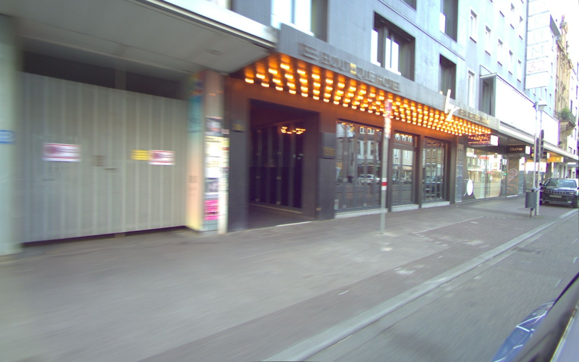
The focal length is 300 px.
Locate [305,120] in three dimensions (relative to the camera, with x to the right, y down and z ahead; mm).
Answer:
(618, -1655, 9072)

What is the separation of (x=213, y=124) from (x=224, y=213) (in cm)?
188

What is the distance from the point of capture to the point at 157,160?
6.51 meters

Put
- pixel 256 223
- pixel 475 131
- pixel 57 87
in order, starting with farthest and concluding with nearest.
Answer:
pixel 475 131, pixel 256 223, pixel 57 87

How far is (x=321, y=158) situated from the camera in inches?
339

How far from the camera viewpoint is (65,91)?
5.40 m

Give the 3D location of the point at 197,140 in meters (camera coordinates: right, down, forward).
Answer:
(-1.97, -0.80, 6.69)

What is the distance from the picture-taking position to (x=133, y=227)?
20.4ft

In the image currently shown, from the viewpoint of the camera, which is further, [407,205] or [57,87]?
[407,205]

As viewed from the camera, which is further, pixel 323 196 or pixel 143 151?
pixel 323 196

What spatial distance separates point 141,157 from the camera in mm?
6289

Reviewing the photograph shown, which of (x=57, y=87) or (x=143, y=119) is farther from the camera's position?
(x=143, y=119)

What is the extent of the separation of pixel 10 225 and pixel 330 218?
7132 millimetres

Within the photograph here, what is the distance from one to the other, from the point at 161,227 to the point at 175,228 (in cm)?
34

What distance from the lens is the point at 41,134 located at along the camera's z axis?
5209 mm

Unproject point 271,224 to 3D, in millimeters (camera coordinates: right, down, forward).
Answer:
(-369, 1149, 7621)

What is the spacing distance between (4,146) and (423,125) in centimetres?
1297

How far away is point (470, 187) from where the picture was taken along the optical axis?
16.2 metres

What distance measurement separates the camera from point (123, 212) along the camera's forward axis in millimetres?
6064

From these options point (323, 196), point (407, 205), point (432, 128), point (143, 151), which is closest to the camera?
point (143, 151)

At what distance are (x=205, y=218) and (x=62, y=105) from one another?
10.7 ft

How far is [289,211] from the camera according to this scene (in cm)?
967

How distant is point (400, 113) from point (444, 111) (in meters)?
1.40
